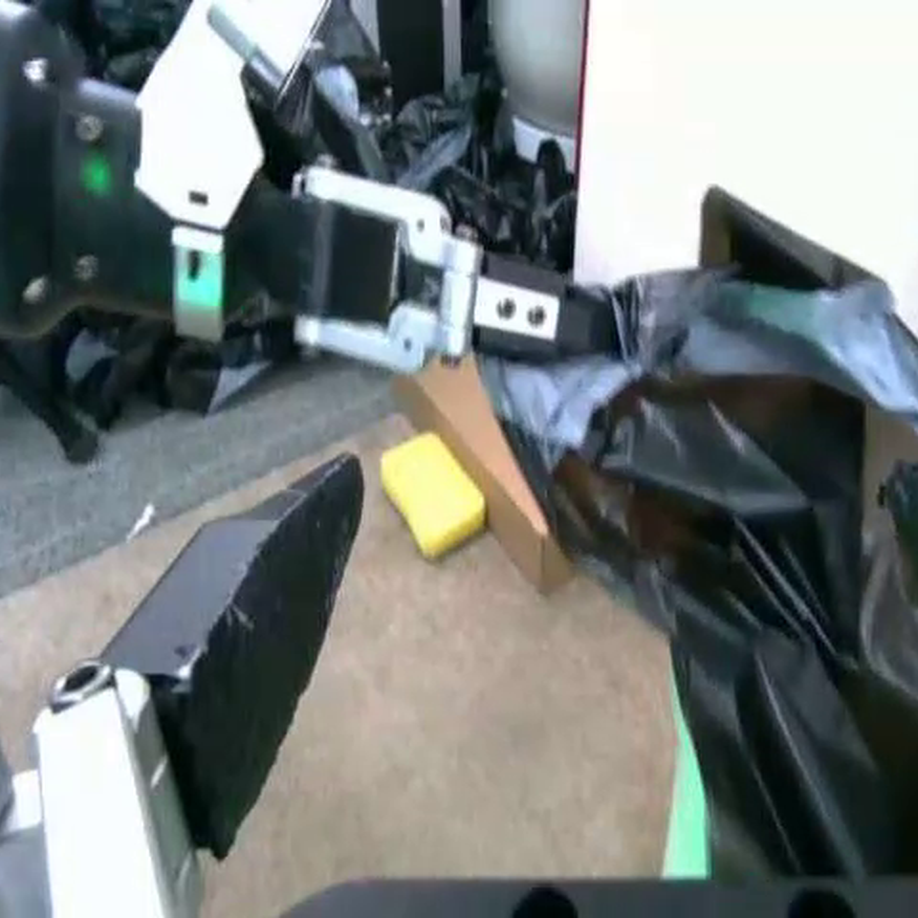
distance camera to the yellow sponge = 62.1cm
the yellow sponge longest visible dimension = 10.8cm
